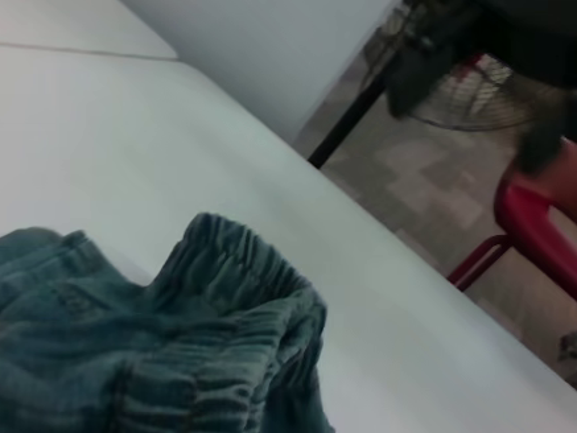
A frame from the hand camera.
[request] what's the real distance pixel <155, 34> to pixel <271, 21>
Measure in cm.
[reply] 14.0 centimetres
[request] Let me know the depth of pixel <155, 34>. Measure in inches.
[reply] 35.3 inches
